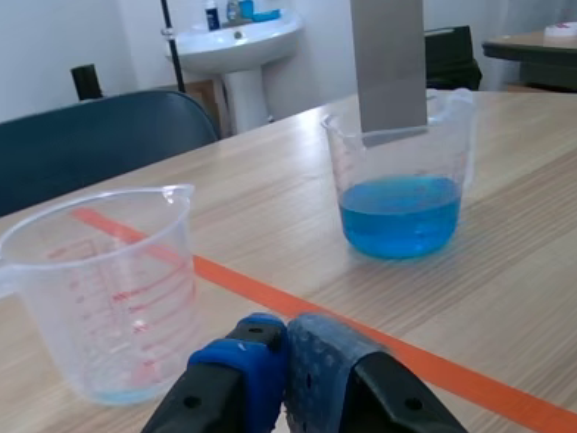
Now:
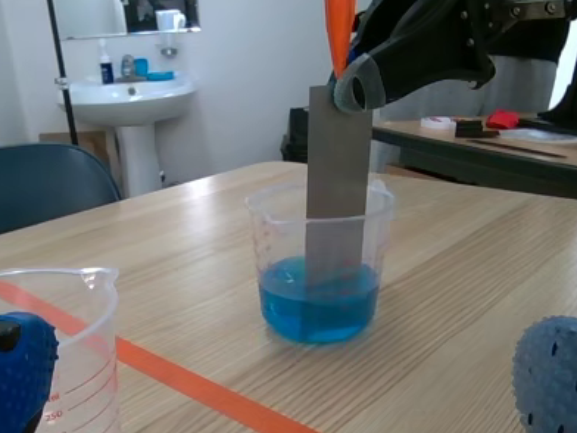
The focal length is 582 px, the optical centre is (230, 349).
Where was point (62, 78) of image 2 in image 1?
[168, 29]
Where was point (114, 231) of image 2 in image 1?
[211, 169]
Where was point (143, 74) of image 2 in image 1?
[249, 16]
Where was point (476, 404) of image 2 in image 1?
[554, 307]
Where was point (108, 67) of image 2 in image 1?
[213, 12]
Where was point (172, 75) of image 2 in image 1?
[278, 14]
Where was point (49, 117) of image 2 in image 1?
[158, 70]
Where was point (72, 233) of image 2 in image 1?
[173, 173]
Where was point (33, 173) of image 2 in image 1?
[136, 119]
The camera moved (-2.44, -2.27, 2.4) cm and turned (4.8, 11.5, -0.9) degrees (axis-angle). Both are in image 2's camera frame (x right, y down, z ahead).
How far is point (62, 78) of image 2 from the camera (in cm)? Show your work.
In image 1: (168, 29)
Lens distortion: small
With the camera's turn undone = (168, 29) rotated by (-4.8, -11.5, 0.9) degrees = (56, 77)
Shift in x = 56 - 62 = -6 px, too small to triangulate
Depth ≈ 225.9 cm
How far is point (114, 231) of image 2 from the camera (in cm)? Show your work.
In image 1: (211, 169)
Lens distortion: small
With the camera's turn undone = (211, 169) rotated by (-4.8, -11.5, 0.9) degrees = (96, 216)
Shift in x = 96 - 114 = -18 px
Pixels from centre = 96 - 230 = -134 px
Depth = (focal length × move right - pixels from centre × move ahead) / shift = (582 × (-2.44) - (-134) × 2.4) / (-18) = (-1420.08 - (-321.6)) / (-18) = -1098.48 / (-18) = 61.0 cm
